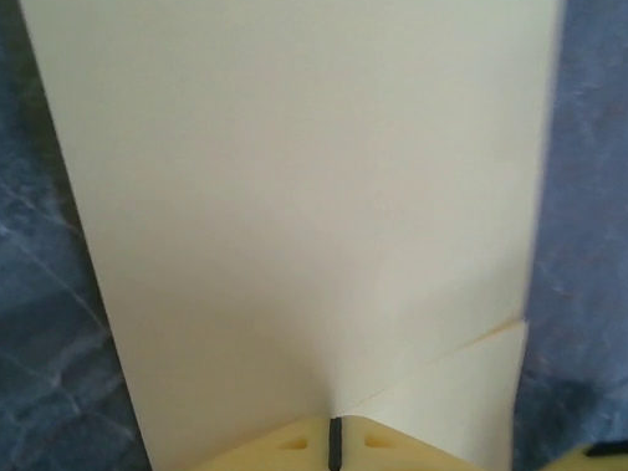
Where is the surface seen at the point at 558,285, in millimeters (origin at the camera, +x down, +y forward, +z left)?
(15, 146, -75)

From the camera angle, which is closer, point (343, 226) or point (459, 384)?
point (343, 226)

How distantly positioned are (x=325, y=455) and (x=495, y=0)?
0.101 metres

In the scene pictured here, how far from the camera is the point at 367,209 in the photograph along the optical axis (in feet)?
0.307

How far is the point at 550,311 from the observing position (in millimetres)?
145

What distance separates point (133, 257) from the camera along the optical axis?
6.8cm

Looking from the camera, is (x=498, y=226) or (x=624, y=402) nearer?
(x=498, y=226)

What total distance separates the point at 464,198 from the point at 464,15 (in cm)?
3.9

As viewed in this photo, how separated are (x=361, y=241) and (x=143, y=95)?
0.046m

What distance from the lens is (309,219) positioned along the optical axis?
0.086 m

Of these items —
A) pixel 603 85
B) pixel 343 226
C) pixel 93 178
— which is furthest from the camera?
pixel 603 85

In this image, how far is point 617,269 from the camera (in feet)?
0.564

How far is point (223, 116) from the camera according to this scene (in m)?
0.074

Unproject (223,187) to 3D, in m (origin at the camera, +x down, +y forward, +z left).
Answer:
(-0.007, 0.075, 0.014)

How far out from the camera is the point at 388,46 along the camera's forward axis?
0.301ft

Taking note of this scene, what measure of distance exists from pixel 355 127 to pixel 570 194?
0.285 ft

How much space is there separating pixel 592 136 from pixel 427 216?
0.255 feet

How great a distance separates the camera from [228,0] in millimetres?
72

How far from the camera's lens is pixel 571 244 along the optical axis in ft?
0.483

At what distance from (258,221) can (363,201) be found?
0.023m

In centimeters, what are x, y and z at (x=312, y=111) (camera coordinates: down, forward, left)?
(-2.1, 8.3, 0.0)

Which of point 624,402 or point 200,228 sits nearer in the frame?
point 200,228

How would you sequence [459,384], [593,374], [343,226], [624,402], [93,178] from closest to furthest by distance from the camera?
[93,178] → [343,226] → [459,384] → [593,374] → [624,402]
